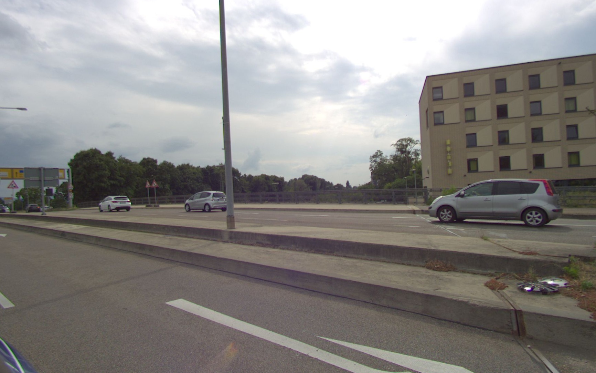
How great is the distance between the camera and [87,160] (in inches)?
2654

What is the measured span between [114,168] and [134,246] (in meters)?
71.8

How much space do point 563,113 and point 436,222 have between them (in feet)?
111

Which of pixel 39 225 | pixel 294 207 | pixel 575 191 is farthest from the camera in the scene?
pixel 294 207

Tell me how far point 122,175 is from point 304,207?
204ft

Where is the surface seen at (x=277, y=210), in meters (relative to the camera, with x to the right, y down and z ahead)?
(-1.53, 1.67, 24.92)

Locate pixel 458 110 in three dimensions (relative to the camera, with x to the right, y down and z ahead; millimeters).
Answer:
(17961, -8285, 39084)

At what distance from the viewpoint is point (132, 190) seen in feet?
253

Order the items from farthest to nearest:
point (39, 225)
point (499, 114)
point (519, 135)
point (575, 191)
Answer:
1. point (499, 114)
2. point (519, 135)
3. point (39, 225)
4. point (575, 191)

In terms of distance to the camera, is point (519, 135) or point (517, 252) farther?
point (519, 135)

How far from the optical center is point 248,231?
8.44 m

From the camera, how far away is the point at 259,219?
55.4ft

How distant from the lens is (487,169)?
38.3 m

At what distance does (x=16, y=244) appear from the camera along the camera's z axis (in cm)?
1214

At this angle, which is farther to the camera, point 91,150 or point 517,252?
point 91,150

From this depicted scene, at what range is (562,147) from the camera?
36474mm

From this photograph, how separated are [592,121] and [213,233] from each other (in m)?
42.4

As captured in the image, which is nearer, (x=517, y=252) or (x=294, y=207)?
(x=517, y=252)

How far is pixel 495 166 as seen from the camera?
3808 centimetres

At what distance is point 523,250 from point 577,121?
40835 mm

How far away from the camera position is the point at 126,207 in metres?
30.8

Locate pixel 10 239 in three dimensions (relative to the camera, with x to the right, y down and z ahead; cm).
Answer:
(-1197, 214, 1386)

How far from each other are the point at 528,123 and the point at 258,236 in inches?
1554
